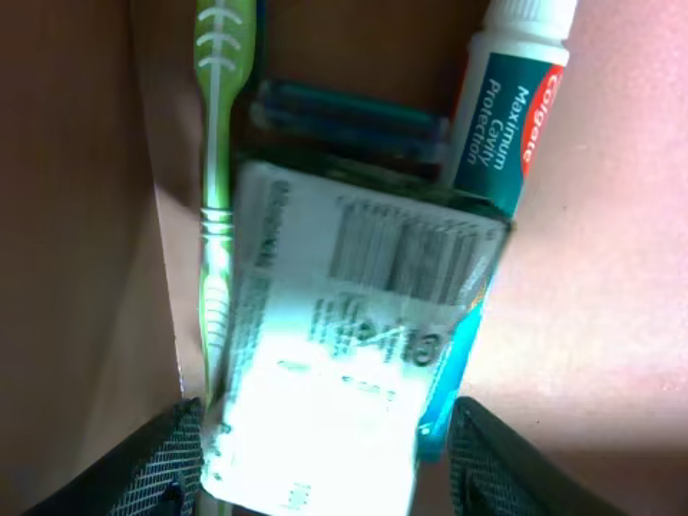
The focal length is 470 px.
i need the depth for the spot at pixel (681, 290)
Use a full sentence.
From the look of it, the spot at pixel (681, 290) is 5.7 inches from the camera.
Estimate how far the spot at pixel (417, 119) lies from the spot at pixel (410, 191) in the physical scene. Use a full sentence.
The real-world distance between the spot at pixel (410, 191) and the spot at pixel (417, 119) is approximately 1.0 inches.
Estimate how far from the lens the spot at pixel (417, 119) is. Use a full sentence.
The depth of the spot at pixel (417, 119) is 3.9 inches.
Between the spot at pixel (510, 453) and the spot at pixel (152, 105), how far is it? Use a full sentence.
In the real scene, the spot at pixel (152, 105) and the spot at pixel (510, 453) are separated by 4.3 inches, point to point.
Tell me how far it is between the spot at pixel (389, 136) and the spot at pixel (251, 221). Use a full sentence.
From the spot at pixel (389, 136) to the spot at pixel (251, 221) it is 1.5 inches.
